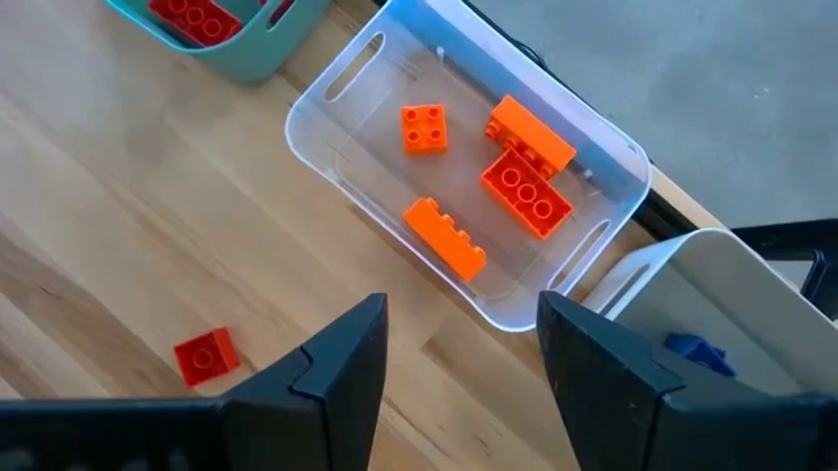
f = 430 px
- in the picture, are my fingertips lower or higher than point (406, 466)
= Higher.
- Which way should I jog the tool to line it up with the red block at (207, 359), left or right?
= left
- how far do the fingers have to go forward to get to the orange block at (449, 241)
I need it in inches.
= 7.0
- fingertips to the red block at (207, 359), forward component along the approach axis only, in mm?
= 158
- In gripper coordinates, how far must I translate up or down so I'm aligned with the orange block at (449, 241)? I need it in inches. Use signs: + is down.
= 2.0
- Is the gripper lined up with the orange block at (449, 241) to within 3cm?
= No.
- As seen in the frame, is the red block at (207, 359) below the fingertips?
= Yes.
